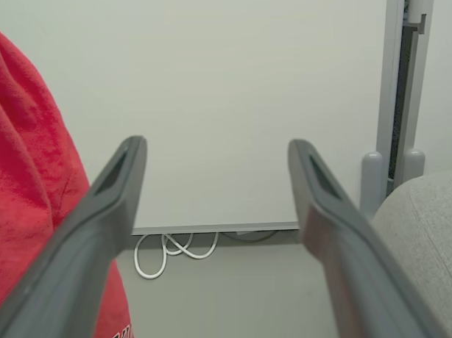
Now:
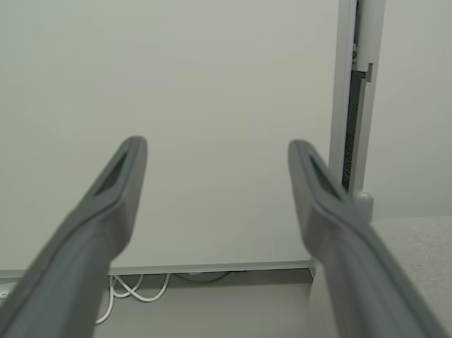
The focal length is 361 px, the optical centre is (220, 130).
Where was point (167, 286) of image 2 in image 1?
[216, 244]
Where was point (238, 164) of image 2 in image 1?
[284, 124]
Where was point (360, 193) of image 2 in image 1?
[411, 151]
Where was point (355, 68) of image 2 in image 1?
[407, 22]
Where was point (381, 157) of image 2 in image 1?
[433, 113]
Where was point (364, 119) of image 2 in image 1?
[416, 74]
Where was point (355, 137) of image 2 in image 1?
[406, 93]
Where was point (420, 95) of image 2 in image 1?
out of view
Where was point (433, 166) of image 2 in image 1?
out of view
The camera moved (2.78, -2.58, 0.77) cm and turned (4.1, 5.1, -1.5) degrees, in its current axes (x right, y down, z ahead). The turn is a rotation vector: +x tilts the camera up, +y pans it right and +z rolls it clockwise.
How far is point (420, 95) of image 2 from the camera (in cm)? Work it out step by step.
In image 1: out of view, so can't triangulate
Depth ≈ 66.1 cm
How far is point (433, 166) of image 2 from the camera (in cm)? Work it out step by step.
In image 1: out of view, so can't triangulate
Depth ≈ 71.2 cm
